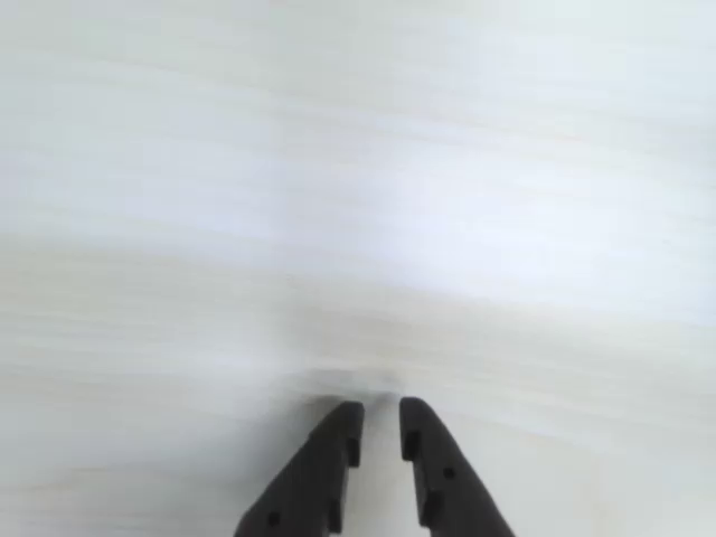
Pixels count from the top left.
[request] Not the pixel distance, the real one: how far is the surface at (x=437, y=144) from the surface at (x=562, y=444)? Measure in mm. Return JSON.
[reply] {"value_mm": 103}
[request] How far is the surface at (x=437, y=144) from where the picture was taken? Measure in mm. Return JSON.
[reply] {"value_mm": 123}
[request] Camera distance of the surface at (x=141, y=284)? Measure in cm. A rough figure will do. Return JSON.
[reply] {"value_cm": 12}
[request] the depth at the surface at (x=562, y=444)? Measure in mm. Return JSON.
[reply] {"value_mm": 124}
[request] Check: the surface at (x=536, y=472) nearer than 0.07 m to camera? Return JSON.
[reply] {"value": false}
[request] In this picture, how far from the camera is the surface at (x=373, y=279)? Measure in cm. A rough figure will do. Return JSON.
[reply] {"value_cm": 12}
